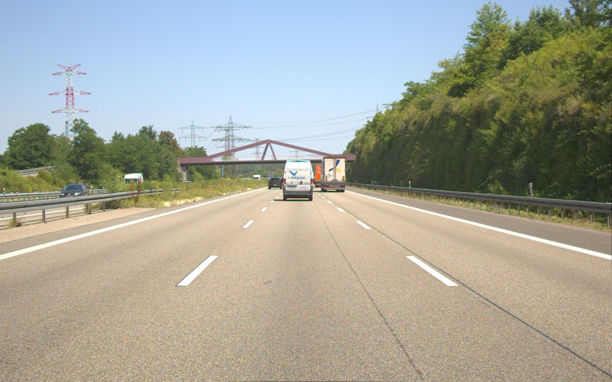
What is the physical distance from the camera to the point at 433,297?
14106 millimetres

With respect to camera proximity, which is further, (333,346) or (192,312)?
(192,312)

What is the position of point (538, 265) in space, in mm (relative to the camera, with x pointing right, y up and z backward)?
(4137, -1386, -19293)

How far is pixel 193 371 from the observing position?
8.69m

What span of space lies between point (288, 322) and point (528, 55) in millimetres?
70416

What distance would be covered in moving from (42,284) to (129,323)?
14.1 ft

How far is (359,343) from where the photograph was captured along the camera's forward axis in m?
10.2

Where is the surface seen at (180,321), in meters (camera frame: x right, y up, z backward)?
(-1.31, -1.42, -11.57)

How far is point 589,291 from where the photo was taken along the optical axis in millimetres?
14970

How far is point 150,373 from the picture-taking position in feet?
28.0

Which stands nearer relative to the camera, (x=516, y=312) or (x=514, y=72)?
(x=516, y=312)

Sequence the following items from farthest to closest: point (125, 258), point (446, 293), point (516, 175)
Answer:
point (516, 175), point (125, 258), point (446, 293)

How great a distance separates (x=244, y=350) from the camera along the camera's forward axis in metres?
9.75

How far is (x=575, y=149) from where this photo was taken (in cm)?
4925

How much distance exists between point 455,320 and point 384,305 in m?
1.70

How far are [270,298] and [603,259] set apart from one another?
30.8 feet

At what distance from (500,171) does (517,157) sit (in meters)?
7.21

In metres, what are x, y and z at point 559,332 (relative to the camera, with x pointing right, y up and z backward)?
(2.55, -1.44, -10.90)

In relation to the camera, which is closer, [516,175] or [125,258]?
[125,258]

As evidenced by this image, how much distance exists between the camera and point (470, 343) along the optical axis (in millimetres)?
10217

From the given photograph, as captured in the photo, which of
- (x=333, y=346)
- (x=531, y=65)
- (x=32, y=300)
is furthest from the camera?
(x=531, y=65)

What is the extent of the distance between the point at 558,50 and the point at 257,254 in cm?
5322

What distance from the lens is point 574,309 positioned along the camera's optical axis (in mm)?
12753
